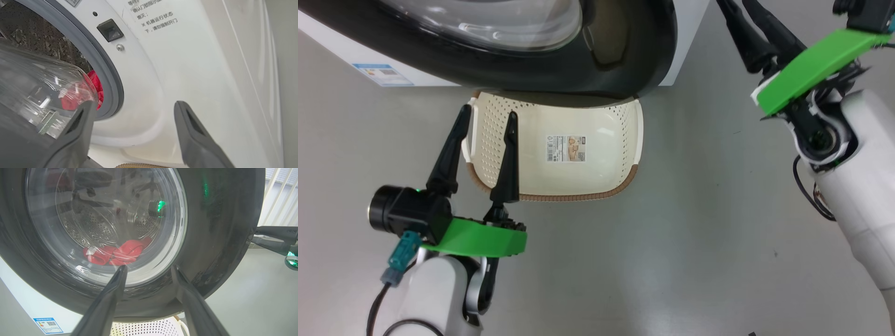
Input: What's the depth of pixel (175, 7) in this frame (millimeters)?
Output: 150 mm
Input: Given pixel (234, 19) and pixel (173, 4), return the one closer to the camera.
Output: pixel (173, 4)
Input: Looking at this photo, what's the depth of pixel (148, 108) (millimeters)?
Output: 324 mm
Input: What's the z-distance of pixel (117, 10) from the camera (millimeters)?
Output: 164 mm
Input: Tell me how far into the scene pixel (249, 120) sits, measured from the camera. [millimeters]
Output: 240 mm
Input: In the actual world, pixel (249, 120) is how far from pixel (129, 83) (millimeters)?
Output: 153 mm
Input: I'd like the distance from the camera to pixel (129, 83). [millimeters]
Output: 286 mm
